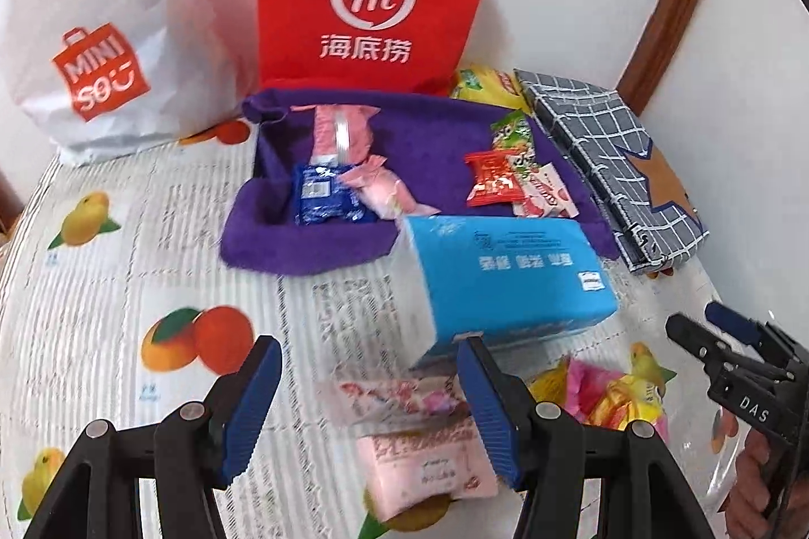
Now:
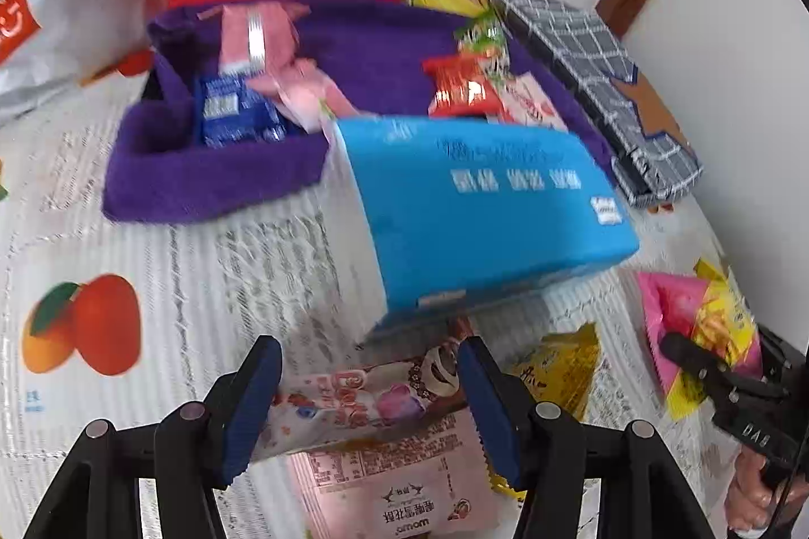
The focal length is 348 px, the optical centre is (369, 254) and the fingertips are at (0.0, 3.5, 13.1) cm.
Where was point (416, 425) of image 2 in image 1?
[448, 419]
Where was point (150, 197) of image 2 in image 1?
[263, 256]
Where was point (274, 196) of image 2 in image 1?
[356, 263]
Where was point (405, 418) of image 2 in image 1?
[441, 412]
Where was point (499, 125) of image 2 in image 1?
[519, 216]
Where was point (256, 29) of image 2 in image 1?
[342, 129]
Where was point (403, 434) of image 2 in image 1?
[438, 426]
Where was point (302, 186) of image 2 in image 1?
[376, 257]
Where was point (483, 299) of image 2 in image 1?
[496, 340]
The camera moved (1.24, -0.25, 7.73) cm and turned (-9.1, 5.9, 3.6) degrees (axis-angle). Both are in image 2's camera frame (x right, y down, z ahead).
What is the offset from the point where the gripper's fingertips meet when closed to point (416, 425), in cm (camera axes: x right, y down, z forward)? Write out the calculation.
Match in image 1: (448, 419)
Lens distortion: too large to triangulate
Depth: about 13.0 cm
Right of the camera: about 1.9 cm
Down from the camera: about 7.0 cm
Offset = (right, down, depth) - fingertips = (1.9, 7.0, 13.0) - (0.0, 3.5, 13.1) = (1.9, 3.5, -0.1) cm
Between the fingers? no
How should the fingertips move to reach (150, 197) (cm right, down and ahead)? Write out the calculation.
Match in image 1: (263, 256)
Lens distortion: too large to triangulate
Depth: about 14.3 cm
Right of the camera: about -10.7 cm
Down from the camera: about -2.7 cm
Offset = (right, down, depth) - fingertips = (-10.7, -2.7, 14.3) - (0.0, 3.5, 13.1) = (-10.7, -6.2, 1.2) cm
Between the fingers? no
